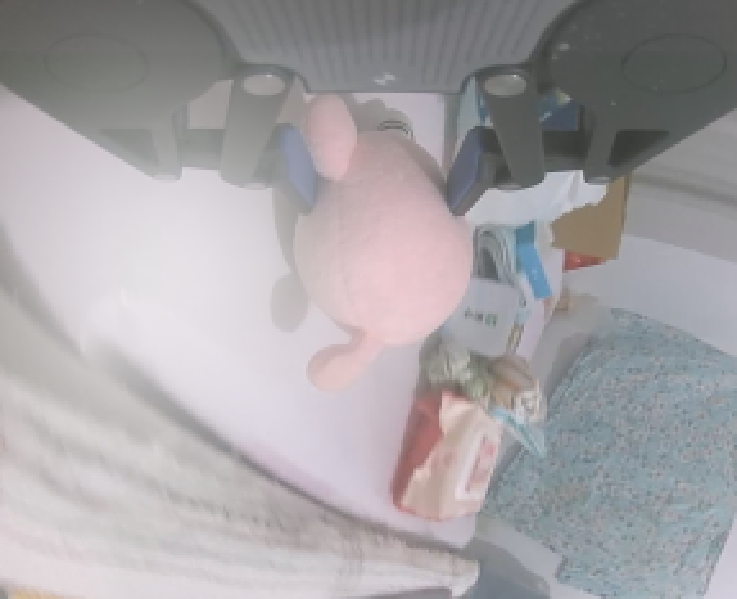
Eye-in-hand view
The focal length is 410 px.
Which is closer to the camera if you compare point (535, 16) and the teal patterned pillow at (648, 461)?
point (535, 16)
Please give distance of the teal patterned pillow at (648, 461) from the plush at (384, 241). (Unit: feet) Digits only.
6
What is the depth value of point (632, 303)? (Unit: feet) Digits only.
5
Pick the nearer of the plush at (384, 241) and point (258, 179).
point (258, 179)
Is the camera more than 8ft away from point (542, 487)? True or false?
False
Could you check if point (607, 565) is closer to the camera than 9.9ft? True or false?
True
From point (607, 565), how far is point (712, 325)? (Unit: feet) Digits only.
4
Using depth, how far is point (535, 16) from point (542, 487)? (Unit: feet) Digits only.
6
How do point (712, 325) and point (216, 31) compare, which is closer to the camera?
point (216, 31)
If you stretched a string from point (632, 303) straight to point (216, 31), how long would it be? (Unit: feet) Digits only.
7
